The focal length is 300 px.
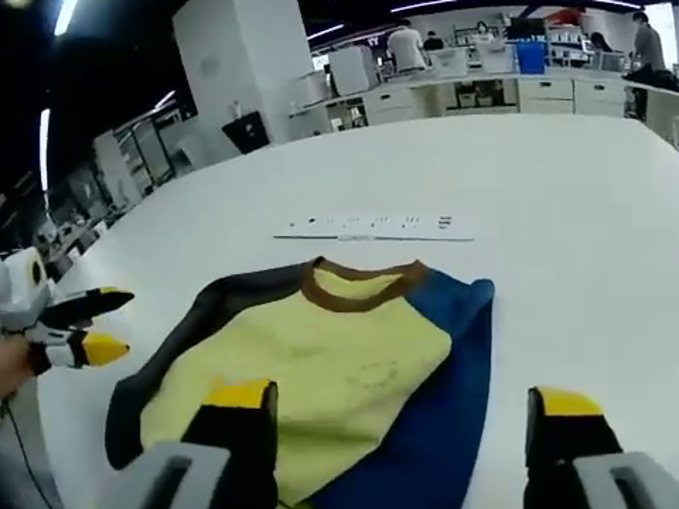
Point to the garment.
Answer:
(338, 369)

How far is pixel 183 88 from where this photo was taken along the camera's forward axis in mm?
2752

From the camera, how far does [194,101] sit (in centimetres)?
280.1

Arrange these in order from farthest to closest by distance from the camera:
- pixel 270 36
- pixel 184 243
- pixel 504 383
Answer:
pixel 270 36 > pixel 184 243 > pixel 504 383

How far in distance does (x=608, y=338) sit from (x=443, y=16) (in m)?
6.973

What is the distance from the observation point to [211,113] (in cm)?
280.2

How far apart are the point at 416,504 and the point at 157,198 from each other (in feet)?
5.398

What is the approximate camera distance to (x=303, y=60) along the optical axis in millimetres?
2802

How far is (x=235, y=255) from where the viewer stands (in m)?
0.458

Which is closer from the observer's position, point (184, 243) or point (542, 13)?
point (184, 243)

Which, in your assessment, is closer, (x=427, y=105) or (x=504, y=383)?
(x=504, y=383)

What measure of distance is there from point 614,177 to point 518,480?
443 millimetres

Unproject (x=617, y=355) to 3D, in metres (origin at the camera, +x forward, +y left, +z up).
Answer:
(0.134, -0.194, -0.077)

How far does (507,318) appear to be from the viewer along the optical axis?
206 mm

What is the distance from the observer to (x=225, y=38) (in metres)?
2.174

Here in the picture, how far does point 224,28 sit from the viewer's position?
2108 mm

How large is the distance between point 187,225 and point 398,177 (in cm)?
53.8

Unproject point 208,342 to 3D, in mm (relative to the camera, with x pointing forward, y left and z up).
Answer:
(295, 147, -95)
